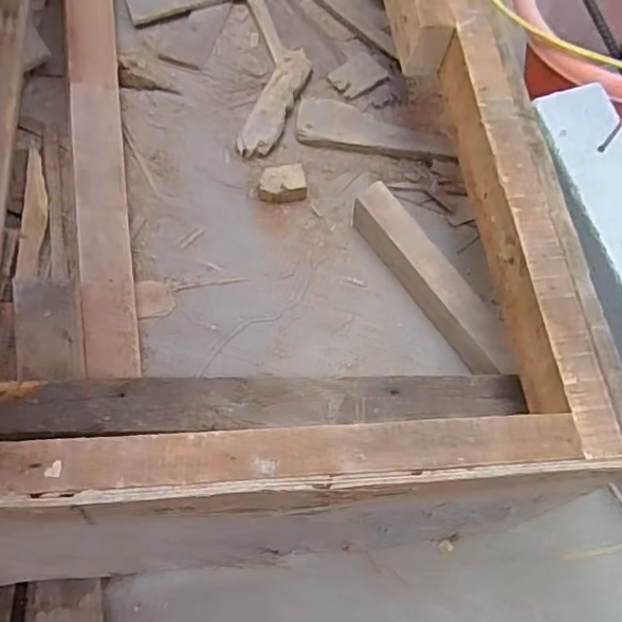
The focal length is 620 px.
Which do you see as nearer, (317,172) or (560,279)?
(560,279)

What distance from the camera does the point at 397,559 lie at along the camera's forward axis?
2.011 feet

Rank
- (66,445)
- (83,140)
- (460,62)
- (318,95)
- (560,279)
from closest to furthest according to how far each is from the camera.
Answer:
(66,445) → (560,279) → (460,62) → (83,140) → (318,95)

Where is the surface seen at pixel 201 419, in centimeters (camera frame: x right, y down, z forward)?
(-9.9, 10.0, 55.0)

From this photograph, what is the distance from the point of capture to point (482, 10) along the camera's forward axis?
2.059 ft

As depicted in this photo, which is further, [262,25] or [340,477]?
[262,25]

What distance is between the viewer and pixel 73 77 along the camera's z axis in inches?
31.95

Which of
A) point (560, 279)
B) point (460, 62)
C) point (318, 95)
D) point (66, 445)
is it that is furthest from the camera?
point (318, 95)

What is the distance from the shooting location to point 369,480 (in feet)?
1.267

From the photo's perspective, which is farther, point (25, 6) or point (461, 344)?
point (25, 6)

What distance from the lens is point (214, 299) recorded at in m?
0.759

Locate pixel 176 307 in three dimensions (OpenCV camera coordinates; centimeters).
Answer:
(-16.1, 0.1, 75.3)

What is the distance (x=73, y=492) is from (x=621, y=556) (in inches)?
21.85

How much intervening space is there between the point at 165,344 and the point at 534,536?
1.536ft

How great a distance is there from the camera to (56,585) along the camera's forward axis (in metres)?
0.557

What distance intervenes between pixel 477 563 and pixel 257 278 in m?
0.416

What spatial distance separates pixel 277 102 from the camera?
84.1 cm

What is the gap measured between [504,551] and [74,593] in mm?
438

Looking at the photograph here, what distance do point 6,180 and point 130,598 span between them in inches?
19.70

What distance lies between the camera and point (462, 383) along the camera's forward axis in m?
0.569

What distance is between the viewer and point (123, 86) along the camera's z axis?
2.842 ft

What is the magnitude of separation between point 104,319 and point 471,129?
1.409ft

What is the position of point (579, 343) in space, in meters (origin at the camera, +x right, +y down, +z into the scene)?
(0.203, 0.027, 0.463)
